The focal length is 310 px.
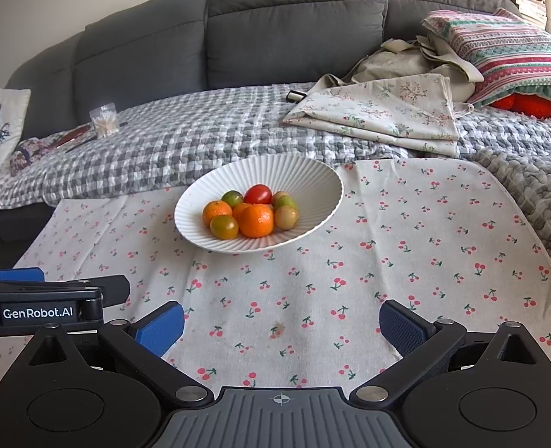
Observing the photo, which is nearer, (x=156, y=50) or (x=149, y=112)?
(x=149, y=112)

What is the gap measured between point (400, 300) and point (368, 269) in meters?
0.053

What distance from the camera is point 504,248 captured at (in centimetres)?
27.4

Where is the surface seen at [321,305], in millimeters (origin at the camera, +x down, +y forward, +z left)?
(77, 283, -44)

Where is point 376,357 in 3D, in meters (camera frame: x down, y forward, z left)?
(0.110, 0.228, -0.083)

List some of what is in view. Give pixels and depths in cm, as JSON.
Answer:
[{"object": "fruits", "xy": [256, 221], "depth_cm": 34.2}, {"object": "bowl", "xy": [216, 175], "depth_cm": 45.6}]

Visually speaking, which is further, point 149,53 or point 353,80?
point 149,53

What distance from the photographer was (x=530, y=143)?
42.2cm

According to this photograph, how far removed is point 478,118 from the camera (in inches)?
19.14

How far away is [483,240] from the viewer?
0.295 m

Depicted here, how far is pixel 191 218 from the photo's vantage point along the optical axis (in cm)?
38.6

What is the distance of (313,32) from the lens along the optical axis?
793mm

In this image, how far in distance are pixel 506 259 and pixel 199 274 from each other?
0.347 meters

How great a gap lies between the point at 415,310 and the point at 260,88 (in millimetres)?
780

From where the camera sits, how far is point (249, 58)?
0.859 metres

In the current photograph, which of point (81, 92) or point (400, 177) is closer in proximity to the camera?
point (400, 177)

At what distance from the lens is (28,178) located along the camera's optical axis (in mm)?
619

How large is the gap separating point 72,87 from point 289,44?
0.894 metres
